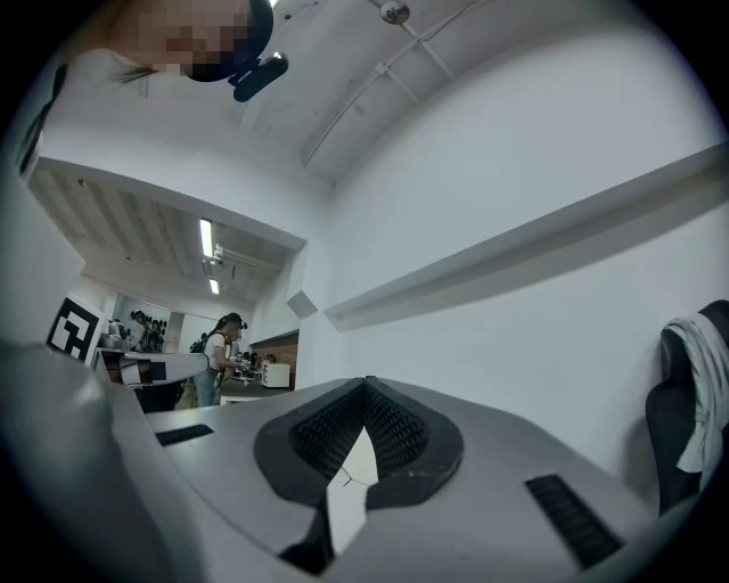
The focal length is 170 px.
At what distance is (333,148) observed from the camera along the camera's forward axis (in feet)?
5.07

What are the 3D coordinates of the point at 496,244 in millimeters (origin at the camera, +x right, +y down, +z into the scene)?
(478, -170, 528)

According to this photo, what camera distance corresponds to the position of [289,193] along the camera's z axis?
1523 millimetres

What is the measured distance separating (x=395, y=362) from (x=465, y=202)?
0.82m

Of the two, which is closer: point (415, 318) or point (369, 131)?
point (415, 318)

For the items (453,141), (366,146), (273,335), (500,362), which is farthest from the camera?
(273,335)

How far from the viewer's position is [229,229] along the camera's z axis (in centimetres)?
267.8

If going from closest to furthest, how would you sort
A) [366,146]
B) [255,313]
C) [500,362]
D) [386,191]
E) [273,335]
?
[500,362] < [386,191] < [366,146] < [273,335] < [255,313]

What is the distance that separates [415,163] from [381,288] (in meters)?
0.81

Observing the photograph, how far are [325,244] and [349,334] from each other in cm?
83.8

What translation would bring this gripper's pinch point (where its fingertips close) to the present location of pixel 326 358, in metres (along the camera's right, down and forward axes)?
(-0.271, 0.433, 1.076)

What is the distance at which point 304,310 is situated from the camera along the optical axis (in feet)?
4.58

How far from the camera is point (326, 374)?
44.86 inches

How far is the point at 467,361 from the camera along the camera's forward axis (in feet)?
1.96

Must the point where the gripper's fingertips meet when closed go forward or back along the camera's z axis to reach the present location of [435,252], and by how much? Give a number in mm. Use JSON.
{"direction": "forward", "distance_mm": 554}

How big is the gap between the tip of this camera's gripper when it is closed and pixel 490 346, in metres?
0.67

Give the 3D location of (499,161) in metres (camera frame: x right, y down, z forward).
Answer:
(0.554, -0.535, 0.499)

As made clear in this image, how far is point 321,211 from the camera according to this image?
1.73m

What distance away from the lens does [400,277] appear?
0.78 meters

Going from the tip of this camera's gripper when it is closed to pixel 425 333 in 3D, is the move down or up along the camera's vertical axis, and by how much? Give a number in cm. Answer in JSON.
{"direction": "down", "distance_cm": 14.7}

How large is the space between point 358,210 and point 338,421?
1.39 meters

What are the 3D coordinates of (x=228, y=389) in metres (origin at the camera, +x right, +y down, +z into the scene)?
(-1.341, 0.976, 1.293)

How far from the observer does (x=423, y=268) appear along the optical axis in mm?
696

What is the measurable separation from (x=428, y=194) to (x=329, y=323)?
1083 millimetres

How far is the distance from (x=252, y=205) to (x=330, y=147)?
3.477 ft

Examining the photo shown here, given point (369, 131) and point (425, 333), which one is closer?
point (425, 333)

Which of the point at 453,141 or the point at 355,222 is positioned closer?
the point at 453,141
